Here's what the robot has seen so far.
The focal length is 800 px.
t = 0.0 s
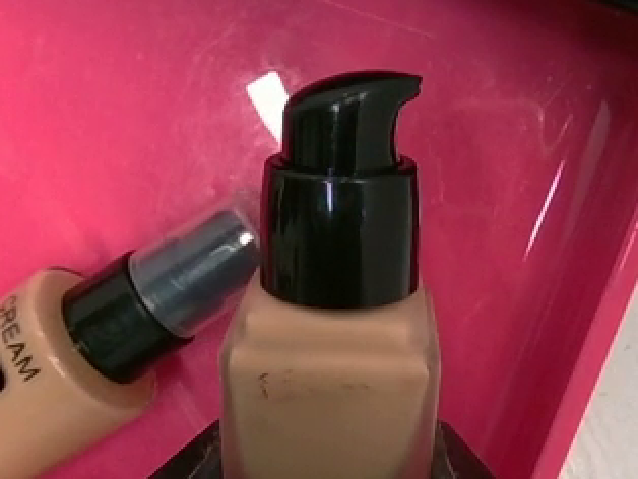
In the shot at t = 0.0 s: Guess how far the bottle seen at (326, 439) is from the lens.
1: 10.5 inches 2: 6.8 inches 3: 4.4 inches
3
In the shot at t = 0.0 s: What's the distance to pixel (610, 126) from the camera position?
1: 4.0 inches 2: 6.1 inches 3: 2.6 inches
2
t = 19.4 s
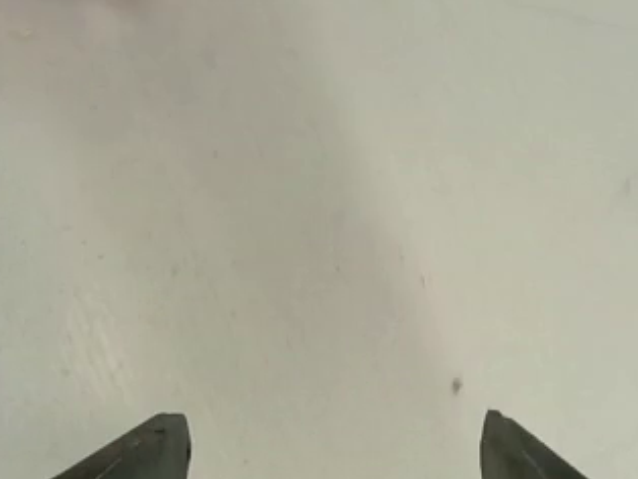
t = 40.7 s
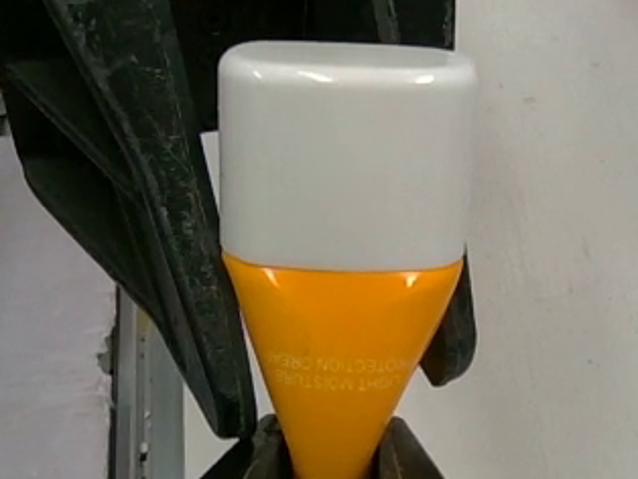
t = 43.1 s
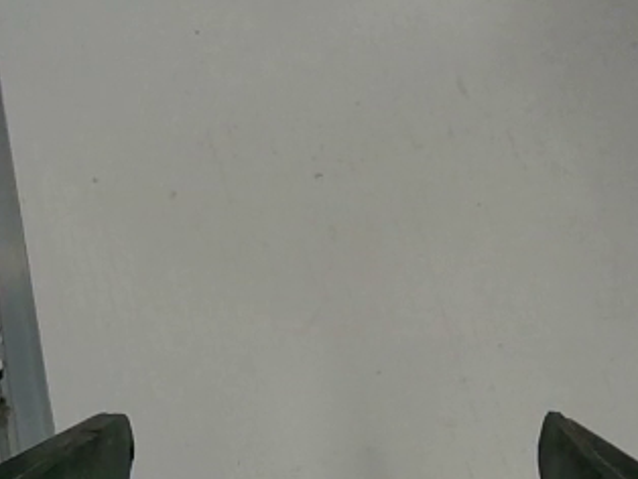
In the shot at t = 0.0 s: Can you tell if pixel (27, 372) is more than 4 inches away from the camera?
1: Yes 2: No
1
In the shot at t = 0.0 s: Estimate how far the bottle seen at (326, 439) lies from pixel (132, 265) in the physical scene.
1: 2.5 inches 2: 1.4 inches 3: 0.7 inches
1
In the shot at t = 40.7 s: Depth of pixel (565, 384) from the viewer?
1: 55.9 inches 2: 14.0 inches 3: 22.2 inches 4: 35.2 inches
2
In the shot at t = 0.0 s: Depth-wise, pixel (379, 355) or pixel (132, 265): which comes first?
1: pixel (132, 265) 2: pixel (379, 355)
2
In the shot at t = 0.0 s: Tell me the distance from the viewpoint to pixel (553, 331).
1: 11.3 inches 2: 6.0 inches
2
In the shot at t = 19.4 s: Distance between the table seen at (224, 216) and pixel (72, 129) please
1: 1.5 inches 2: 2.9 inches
2
